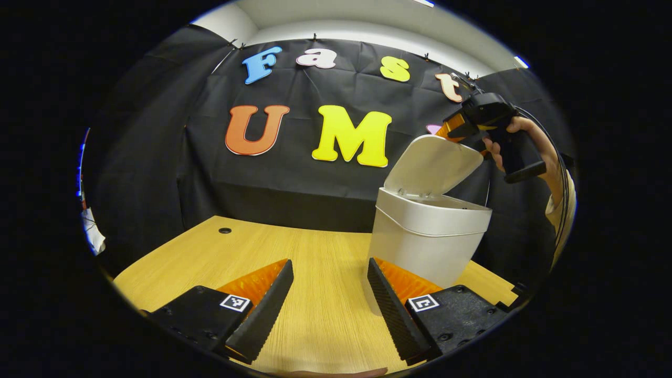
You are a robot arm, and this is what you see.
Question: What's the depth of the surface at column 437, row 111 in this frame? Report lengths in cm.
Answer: 71.4 centimetres.

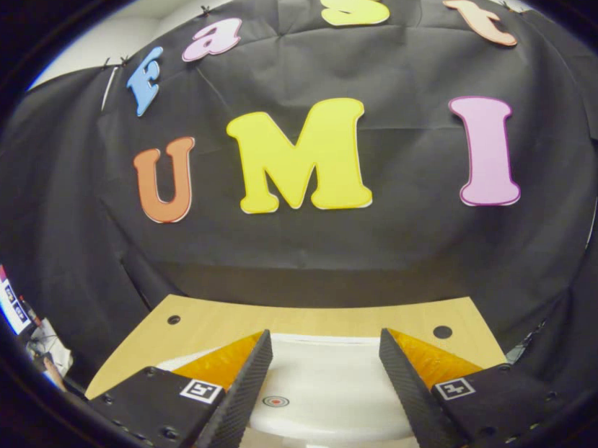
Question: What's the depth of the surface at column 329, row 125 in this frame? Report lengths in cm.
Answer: 49.2 centimetres.

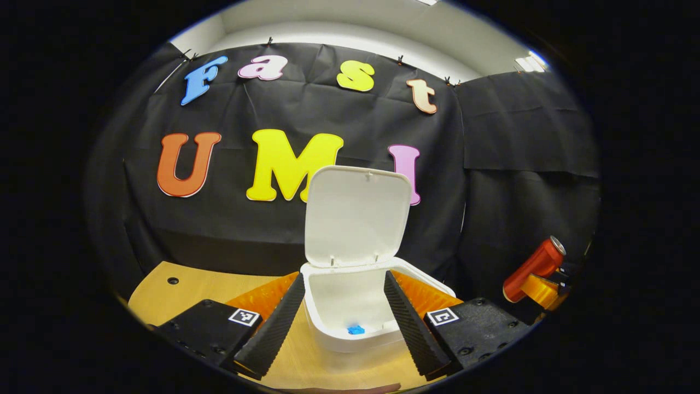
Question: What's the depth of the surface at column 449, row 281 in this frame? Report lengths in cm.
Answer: 76.6 centimetres.

